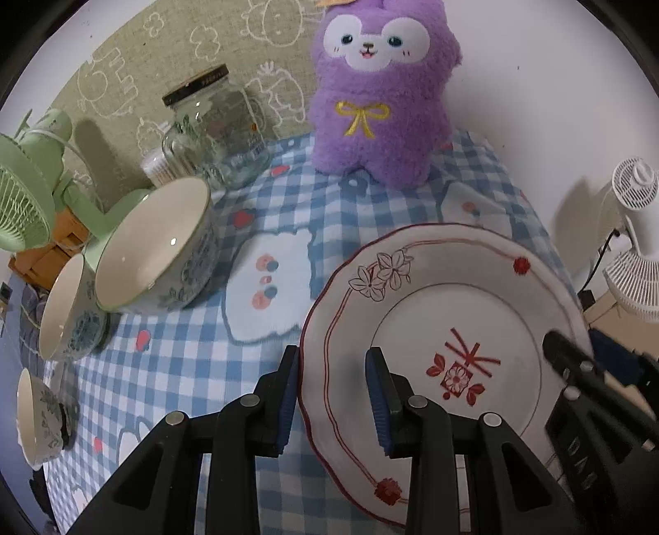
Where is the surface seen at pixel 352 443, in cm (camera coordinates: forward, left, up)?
(9.6, -0.9, -6.9)

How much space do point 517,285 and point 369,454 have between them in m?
0.135

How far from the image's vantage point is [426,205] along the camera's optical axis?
200 mm

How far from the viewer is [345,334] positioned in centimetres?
12.7

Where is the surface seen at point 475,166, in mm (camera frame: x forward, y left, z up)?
(218, -153, 131)

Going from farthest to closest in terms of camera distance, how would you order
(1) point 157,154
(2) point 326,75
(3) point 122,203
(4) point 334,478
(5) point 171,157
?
1. (3) point 122,203
2. (1) point 157,154
3. (5) point 171,157
4. (2) point 326,75
5. (4) point 334,478

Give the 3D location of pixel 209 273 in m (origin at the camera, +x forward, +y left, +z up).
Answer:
(0.170, 0.091, 0.011)

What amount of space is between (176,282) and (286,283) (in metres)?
0.080

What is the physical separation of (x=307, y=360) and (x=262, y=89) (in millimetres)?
304

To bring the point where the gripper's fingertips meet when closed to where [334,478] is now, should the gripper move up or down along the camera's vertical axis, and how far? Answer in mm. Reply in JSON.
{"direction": "down", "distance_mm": 45}

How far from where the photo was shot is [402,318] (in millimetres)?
145

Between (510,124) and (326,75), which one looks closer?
(326,75)

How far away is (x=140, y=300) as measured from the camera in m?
0.121

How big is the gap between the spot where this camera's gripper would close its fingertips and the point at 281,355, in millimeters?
46

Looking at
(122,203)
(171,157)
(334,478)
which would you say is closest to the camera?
(334,478)

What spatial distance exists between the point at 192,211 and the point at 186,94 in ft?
0.384

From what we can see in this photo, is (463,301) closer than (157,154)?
Yes

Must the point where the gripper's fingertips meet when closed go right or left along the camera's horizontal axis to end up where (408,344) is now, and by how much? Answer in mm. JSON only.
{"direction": "right", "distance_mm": 43}

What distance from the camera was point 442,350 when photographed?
13.4 centimetres

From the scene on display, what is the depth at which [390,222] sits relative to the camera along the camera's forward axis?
198mm

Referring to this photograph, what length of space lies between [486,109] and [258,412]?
39.3 centimetres

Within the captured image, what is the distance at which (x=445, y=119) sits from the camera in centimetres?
16.6

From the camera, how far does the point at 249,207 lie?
0.239m

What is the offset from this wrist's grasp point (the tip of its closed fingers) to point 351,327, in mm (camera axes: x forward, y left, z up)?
(0, -10, 14)

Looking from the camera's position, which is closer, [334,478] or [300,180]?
[334,478]

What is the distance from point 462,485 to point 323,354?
101 millimetres

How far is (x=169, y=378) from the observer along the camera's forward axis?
16.4 cm
